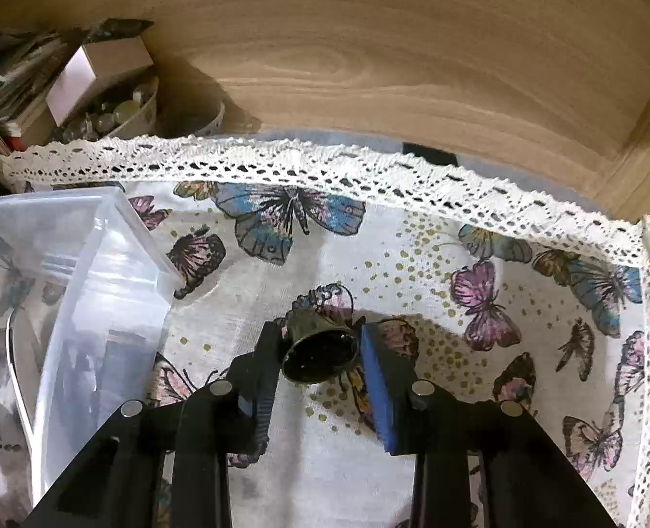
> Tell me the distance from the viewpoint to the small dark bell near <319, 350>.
Approx. 0.125 meters.
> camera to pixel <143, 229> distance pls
Approx. 0.105 meters.
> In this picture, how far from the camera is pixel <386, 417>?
Approx. 0.071 meters.
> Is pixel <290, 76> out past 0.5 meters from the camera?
Nope.
